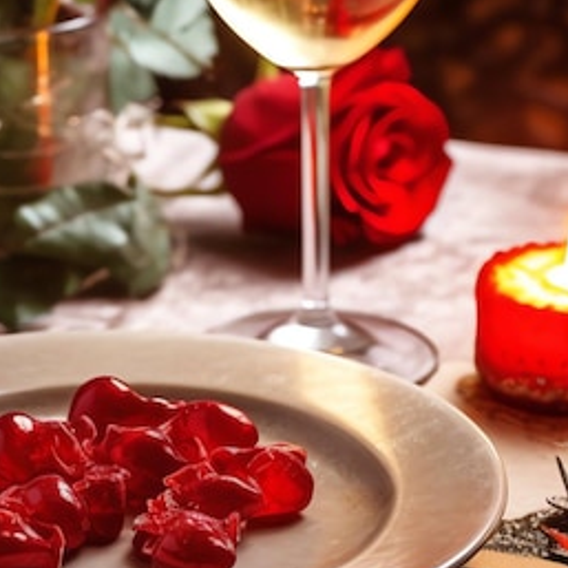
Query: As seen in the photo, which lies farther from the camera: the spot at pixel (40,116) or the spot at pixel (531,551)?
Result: the spot at pixel (40,116)
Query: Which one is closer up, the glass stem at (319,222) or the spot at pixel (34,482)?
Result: the spot at pixel (34,482)
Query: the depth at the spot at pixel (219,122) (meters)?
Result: around 1.211 meters
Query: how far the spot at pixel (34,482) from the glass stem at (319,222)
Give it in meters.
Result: around 0.210 meters
